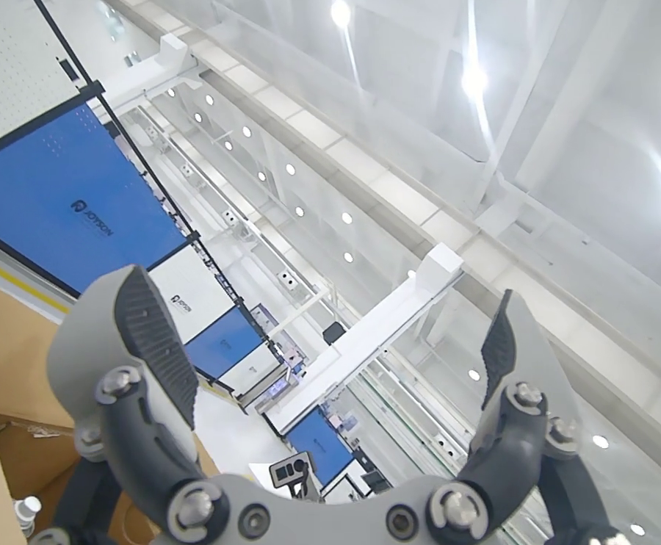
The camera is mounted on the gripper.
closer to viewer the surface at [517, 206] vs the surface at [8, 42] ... surface at [8, 42]
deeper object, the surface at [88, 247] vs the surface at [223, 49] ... surface at [223, 49]
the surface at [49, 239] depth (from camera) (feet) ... 8
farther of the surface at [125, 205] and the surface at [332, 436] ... surface at [332, 436]
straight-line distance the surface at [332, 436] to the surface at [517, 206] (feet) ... 20
